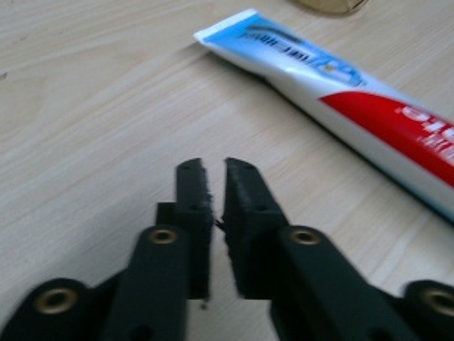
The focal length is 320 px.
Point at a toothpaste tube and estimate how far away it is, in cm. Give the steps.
Position in the image: (437, 158)
Opposite edges: (347, 142), (387, 85)
Apparent size = √((387 − 347)² + (142 − 85)²) = 70 px
Real size ≈ 3.2 cm
Depth = focal length × real size ÷ apparent size = 320 × 3.2 ÷ 70 = 14.6 cm
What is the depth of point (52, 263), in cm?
12.5
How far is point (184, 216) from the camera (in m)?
0.077
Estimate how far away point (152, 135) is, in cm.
15.9
